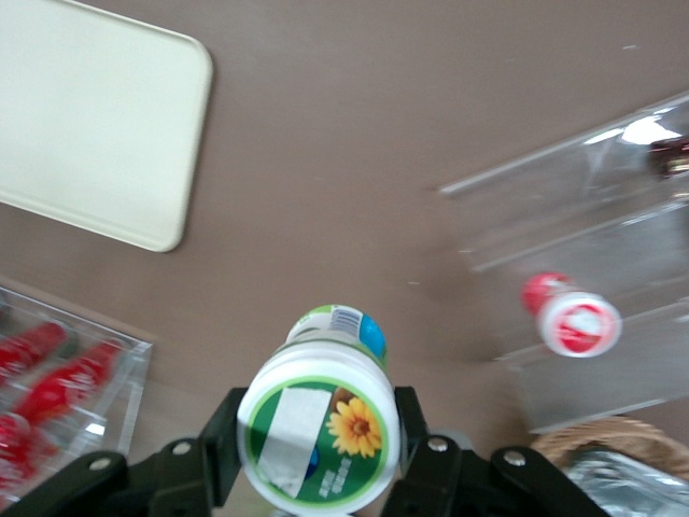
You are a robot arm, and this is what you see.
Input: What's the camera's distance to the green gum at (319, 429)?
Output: about 13.3 cm
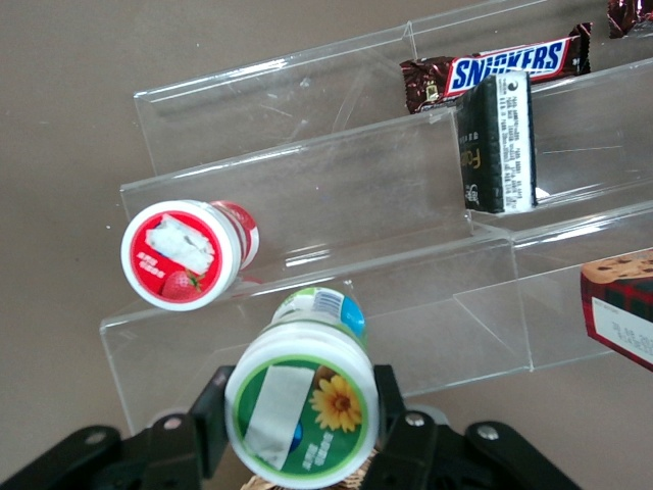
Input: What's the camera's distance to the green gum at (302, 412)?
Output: about 12.9 cm
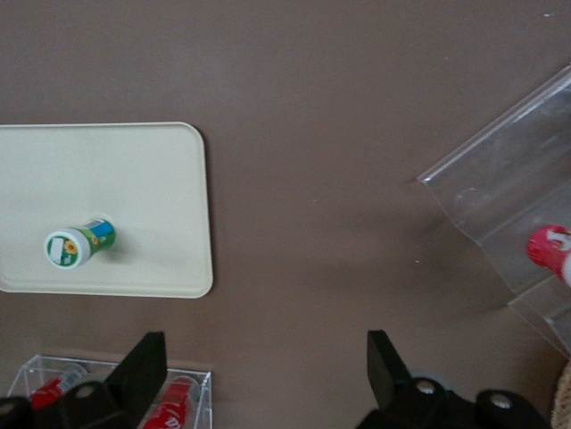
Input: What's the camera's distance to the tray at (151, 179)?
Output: about 50.8 cm
